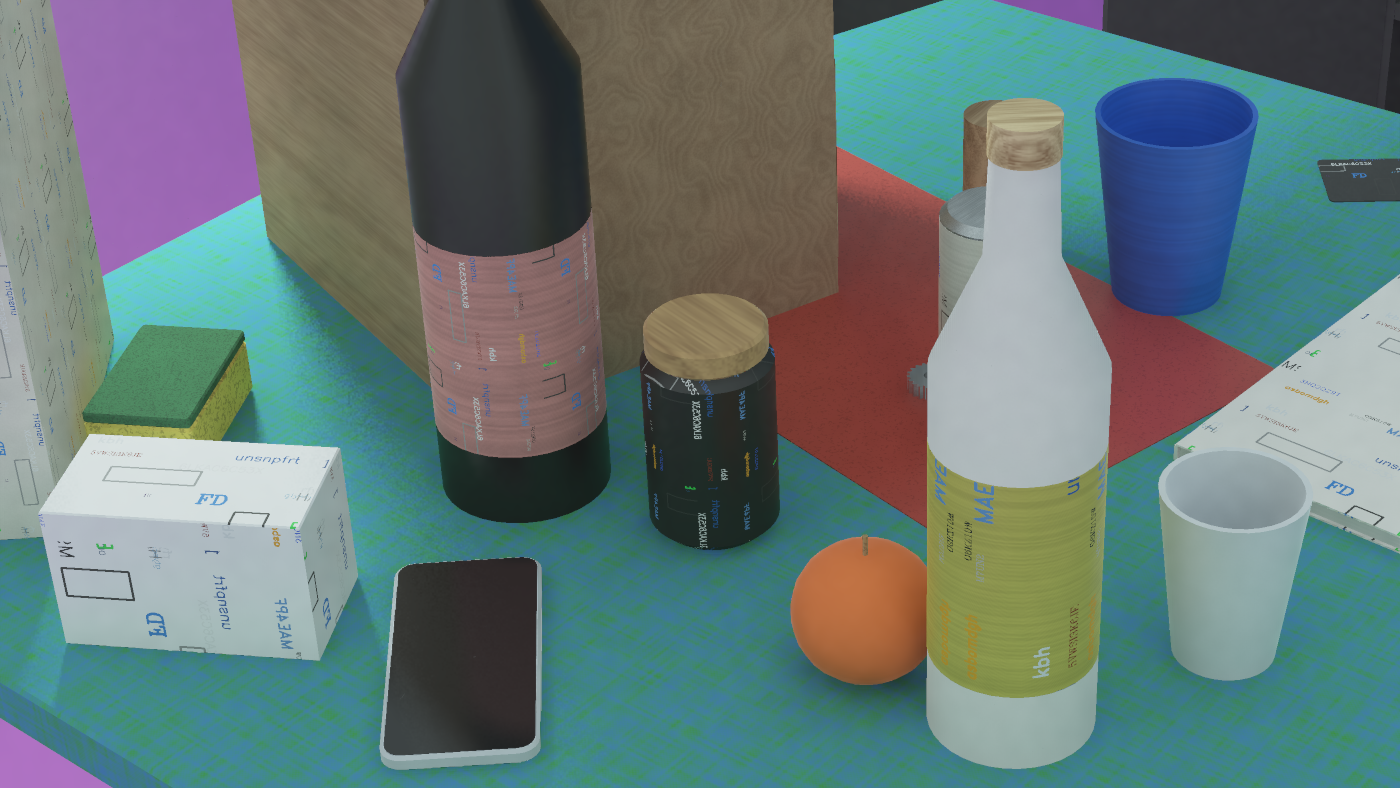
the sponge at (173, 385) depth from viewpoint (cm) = 139
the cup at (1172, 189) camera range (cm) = 142
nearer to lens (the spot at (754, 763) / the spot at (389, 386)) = spot at (754, 763)
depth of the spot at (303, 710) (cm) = 122
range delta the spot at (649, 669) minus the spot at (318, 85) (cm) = -21
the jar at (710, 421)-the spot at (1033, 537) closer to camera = spot at (1033, 537)
